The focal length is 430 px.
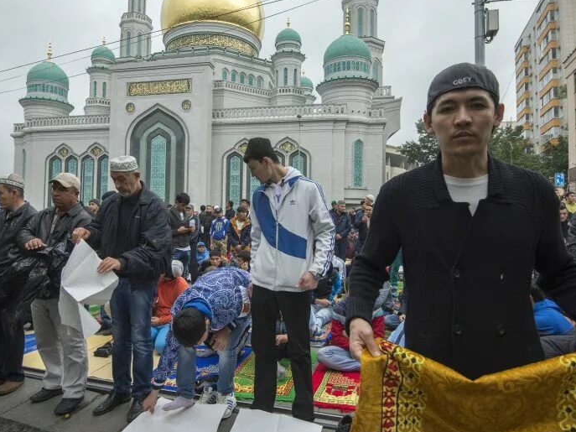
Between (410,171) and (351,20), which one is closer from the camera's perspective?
(410,171)

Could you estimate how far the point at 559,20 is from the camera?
3552 cm

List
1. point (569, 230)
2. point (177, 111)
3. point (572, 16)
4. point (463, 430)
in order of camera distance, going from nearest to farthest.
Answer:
point (463, 430) < point (569, 230) < point (177, 111) < point (572, 16)

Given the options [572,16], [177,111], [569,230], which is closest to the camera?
[569,230]

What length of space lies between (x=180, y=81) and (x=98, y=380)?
2100 cm

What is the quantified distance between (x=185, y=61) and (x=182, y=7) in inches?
314

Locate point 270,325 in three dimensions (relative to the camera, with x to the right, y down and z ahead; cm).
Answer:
(-13, 73, 295)

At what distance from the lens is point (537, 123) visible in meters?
43.5

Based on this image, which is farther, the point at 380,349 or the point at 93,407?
the point at 93,407

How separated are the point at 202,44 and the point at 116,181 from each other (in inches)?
1042

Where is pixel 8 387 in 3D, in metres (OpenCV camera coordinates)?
(-2.33, 1.43, 3.48)

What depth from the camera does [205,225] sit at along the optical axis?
11.0m

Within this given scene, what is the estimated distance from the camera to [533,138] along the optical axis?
1764 inches

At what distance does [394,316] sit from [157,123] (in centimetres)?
2008

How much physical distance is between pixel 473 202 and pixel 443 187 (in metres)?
0.10

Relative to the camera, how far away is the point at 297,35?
28901mm

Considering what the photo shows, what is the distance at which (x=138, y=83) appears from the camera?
22756 mm

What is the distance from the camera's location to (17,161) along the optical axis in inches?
1012

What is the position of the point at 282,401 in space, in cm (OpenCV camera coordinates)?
(-5, 149, 357)

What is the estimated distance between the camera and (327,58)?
24.4m

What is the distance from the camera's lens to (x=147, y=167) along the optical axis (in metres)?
22.6

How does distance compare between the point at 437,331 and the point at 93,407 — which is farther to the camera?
the point at 93,407

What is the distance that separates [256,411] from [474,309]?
1.81 metres
